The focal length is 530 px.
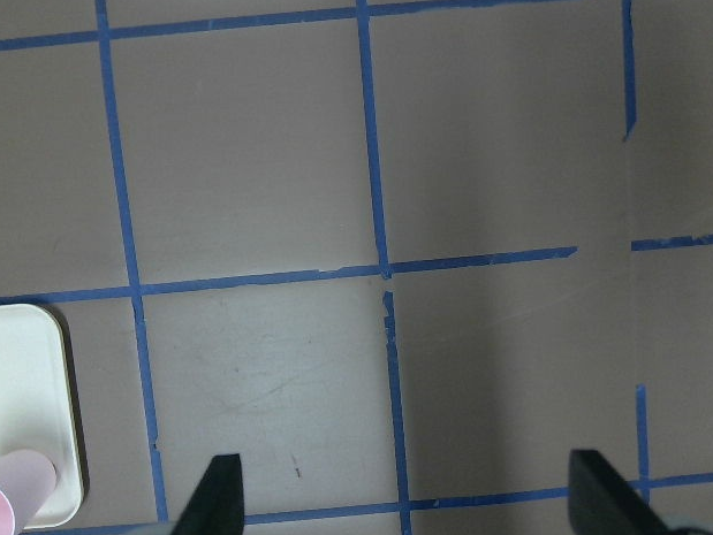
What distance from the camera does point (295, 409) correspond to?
525mm

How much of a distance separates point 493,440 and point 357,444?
135 millimetres

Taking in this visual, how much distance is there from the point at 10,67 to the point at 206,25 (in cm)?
18.8

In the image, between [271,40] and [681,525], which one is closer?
[271,40]

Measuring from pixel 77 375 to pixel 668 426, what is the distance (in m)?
0.584

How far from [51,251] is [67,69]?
0.171 meters

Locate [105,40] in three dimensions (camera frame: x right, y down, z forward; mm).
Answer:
(-233, -210, 498)

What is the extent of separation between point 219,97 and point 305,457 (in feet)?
1.173

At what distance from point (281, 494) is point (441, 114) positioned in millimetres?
402

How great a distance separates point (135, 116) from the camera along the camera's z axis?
50.3cm

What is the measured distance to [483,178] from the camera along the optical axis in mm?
507

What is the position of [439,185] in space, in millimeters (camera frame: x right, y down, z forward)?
(79, -78, 507)

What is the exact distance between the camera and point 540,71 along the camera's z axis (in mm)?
499

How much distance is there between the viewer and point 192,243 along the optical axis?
0.513m

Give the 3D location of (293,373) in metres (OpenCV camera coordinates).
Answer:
(-0.062, 0.104, 0.522)

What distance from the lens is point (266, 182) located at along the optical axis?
0.508 metres

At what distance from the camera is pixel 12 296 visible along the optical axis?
1.698ft

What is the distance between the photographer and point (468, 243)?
51.1cm

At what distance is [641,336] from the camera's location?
1.699ft
